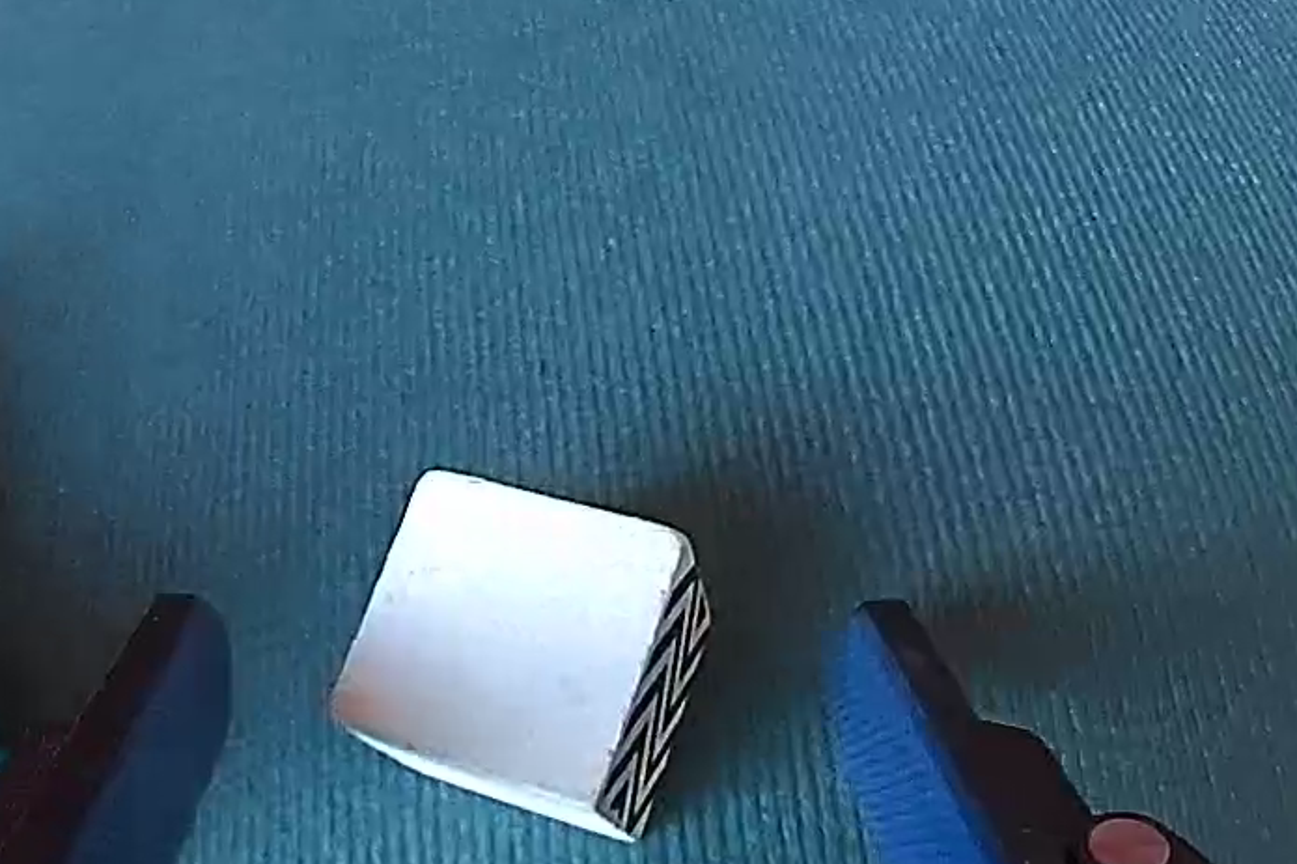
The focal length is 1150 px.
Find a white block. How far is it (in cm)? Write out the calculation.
Position in the image: (525, 642)
Edges: (476, 792), (576, 503)
Size in pixels = sqrt((576 - 476)**2 + (792 - 503)**2) = 306 px
Real size ~ 3.1 cm
Depth = focal length * real size / size in pixels = 1150 * 3.1 / 306 = 11.7 cm
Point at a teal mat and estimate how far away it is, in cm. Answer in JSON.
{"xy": [898, 168], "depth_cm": 16.9}
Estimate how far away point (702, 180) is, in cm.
17.7
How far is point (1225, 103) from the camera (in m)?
0.162
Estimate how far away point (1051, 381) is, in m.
0.145
